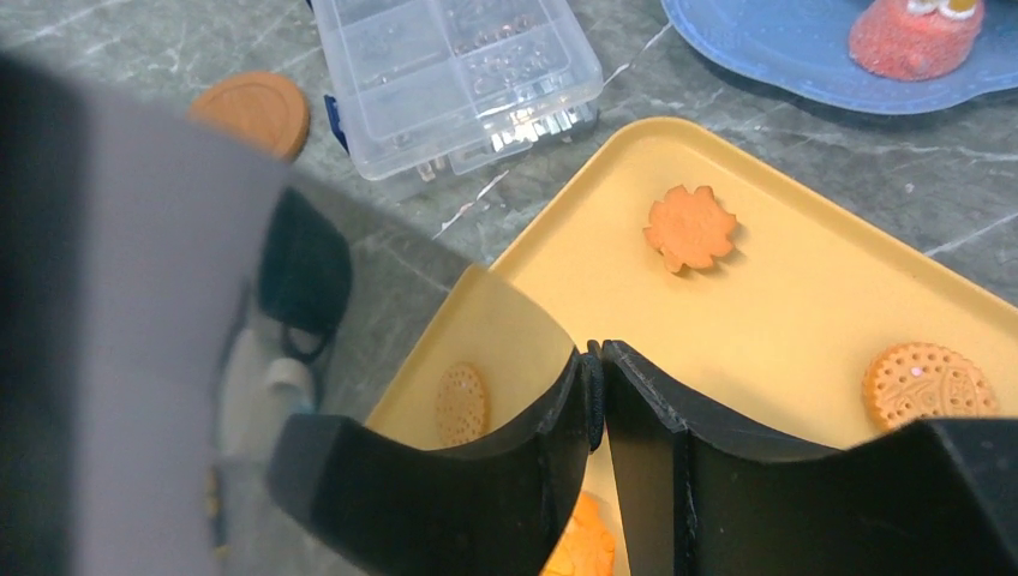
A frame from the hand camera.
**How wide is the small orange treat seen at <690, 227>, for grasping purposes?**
Roughly 1.4 in.

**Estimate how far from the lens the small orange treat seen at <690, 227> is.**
The small orange treat seen at <690, 227> sits about 10.0 in away.

